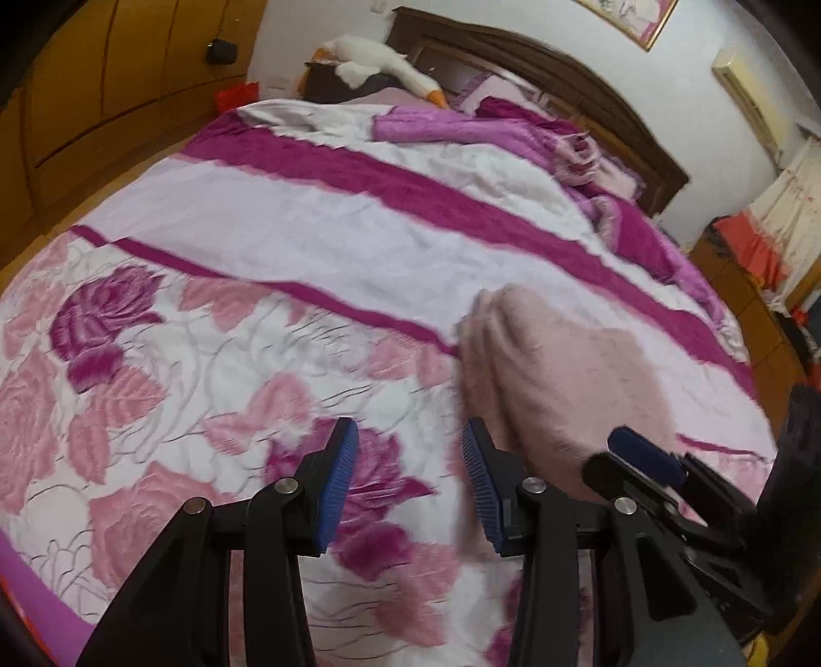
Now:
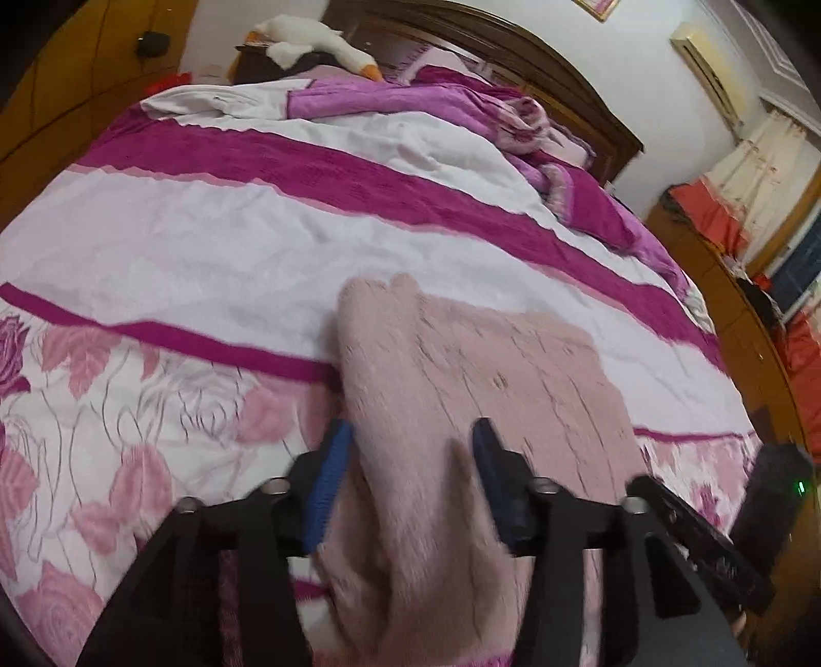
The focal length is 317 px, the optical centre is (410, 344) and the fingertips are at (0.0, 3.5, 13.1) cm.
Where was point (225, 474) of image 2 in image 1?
[356, 399]
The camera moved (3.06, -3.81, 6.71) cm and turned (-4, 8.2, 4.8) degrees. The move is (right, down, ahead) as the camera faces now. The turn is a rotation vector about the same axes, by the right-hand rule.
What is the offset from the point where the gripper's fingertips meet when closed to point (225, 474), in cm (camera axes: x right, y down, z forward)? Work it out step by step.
Same point in image 1: (356, 399)
Lens distortion: too large to triangulate
Estimated depth ~ 12.3 cm
Right of the camera ~ -8.9 cm
Down from the camera ~ 6.2 cm
From the fingertips = (right, down, depth) - fingertips = (-8.9, 6.2, 12.3) - (0.0, 3.5, 13.1) = (-8.9, 2.7, -0.8) cm
Between the fingers? no
